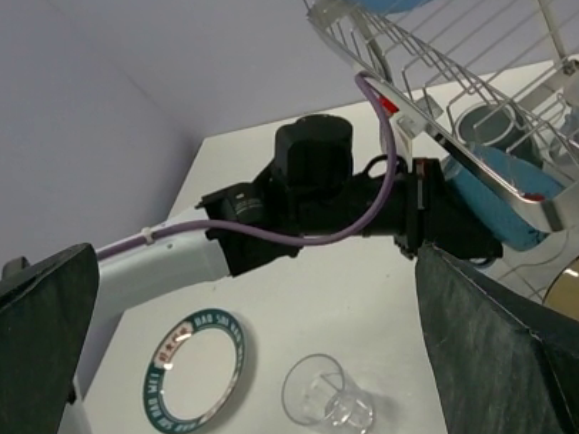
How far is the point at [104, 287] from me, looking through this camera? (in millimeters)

Estimated at 504mm.

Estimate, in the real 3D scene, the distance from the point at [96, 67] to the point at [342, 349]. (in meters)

They're about 0.765m apart.

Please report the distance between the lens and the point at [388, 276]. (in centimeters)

79.3cm.

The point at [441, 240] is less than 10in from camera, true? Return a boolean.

false

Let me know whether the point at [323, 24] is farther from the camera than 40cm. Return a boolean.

true

